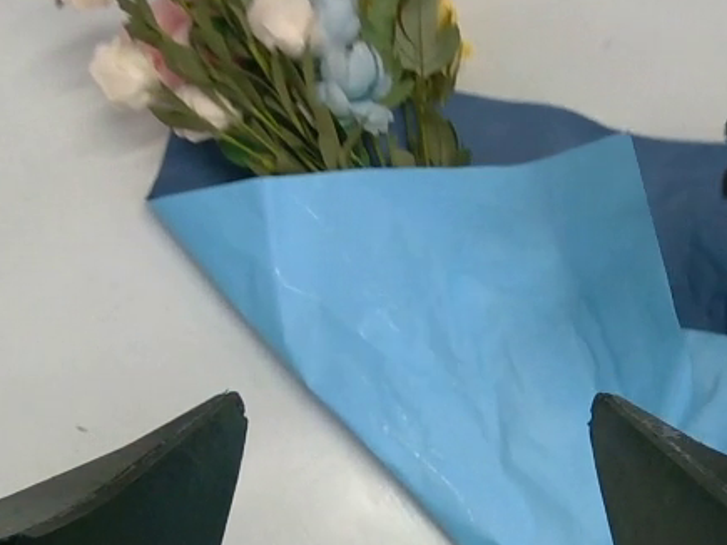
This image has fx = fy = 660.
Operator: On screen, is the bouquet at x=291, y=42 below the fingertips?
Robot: Nope
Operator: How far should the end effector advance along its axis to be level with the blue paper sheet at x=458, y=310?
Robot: 21.4 centimetres
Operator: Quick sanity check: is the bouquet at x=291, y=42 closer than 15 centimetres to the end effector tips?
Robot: Nope
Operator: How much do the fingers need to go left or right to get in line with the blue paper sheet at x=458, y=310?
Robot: 2.6 centimetres to the right
